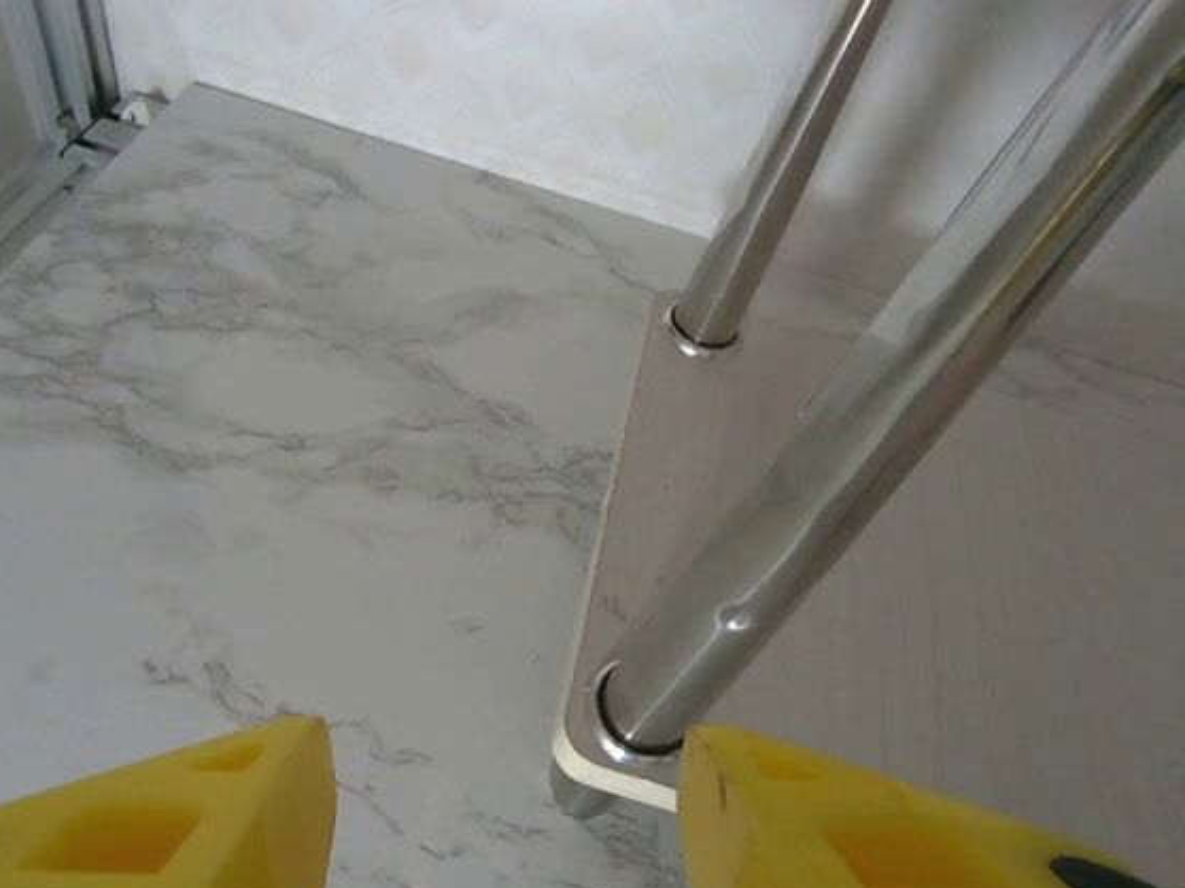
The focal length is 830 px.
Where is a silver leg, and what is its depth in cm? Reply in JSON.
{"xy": [706, 319], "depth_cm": 30.8}
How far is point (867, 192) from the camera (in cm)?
42.4
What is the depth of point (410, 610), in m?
0.30
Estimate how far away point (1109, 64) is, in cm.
8.3
